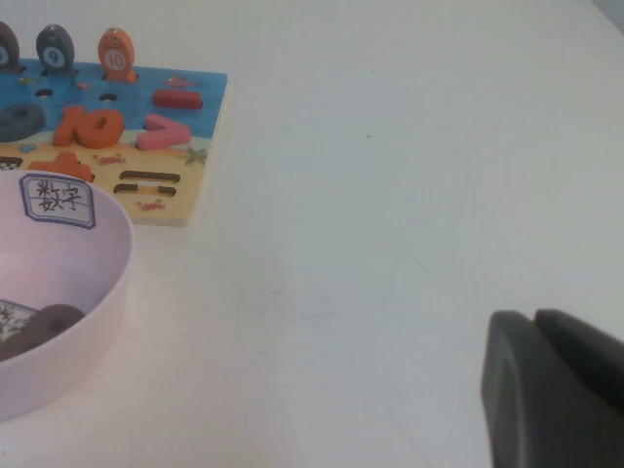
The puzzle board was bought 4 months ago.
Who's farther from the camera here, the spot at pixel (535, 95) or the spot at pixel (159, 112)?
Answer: The spot at pixel (535, 95).
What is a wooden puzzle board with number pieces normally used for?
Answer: Teaching children numbers
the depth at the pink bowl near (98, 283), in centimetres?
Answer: About 29.1 centimeters.
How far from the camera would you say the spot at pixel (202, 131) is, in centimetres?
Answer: About 40.6 centimeters.
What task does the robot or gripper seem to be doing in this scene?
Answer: It seems to be sorting puzzle pieces between a container and a puzzle board.
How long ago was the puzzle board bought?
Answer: 4 months ago
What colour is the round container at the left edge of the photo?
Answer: Pale pink
